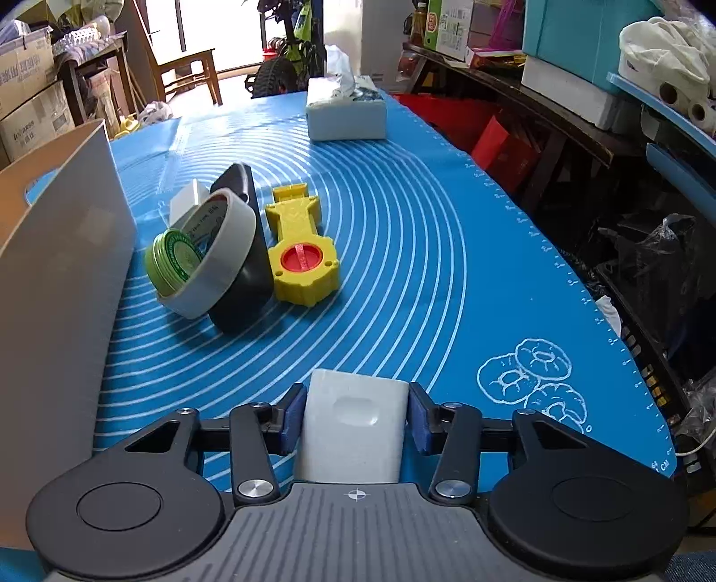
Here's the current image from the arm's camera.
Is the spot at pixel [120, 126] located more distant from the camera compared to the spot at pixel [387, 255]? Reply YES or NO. YES.
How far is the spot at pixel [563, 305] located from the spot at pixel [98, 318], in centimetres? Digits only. 32.5
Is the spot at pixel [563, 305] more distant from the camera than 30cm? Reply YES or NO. NO.
